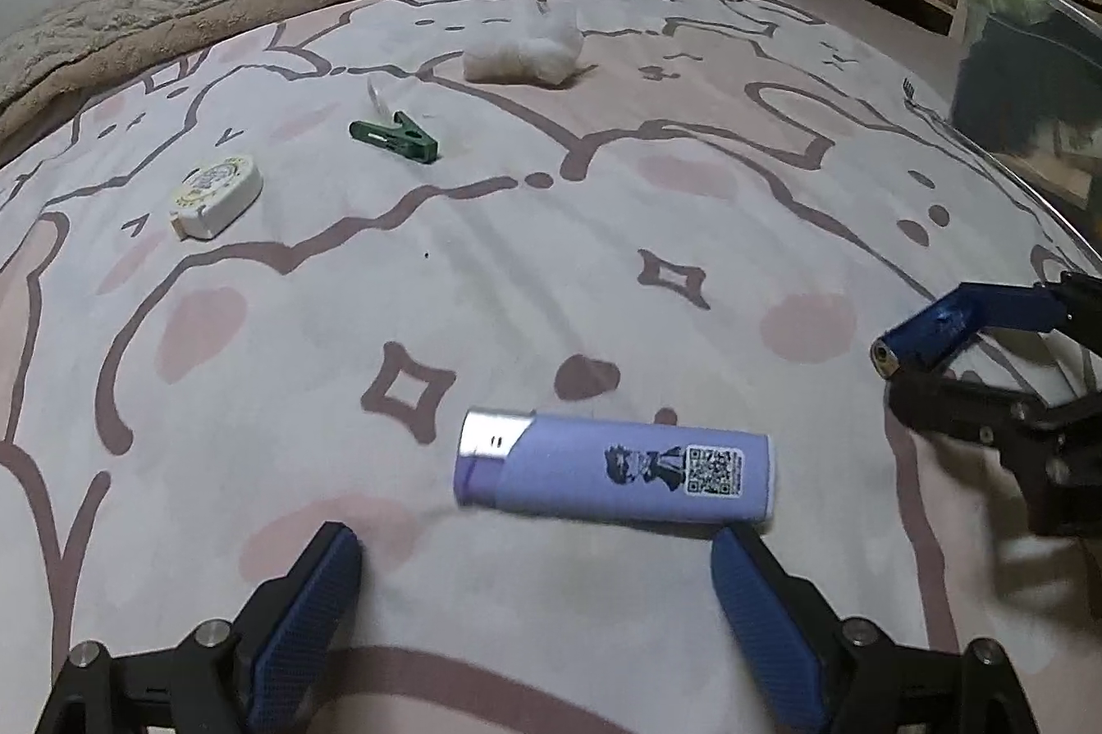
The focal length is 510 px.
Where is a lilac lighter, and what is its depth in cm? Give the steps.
Pixel: (543, 466)
Edges: (610, 519), (618, 421)
Span in pixels = √((618 - 610)² + (519 - 421)²) = 98 px
True span ≈ 2.3 cm
Depth = focal length × true span / span in pixels = 510 × 2.3 / 98 = 12.0 cm
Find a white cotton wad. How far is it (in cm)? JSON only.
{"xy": [538, 47], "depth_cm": 26.4}
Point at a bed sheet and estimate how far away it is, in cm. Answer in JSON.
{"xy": [124, 417], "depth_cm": 13.9}
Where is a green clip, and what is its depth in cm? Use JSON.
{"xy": [406, 139], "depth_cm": 21.7}
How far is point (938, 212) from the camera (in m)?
0.209
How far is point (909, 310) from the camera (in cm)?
16.1
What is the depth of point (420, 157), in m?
0.220
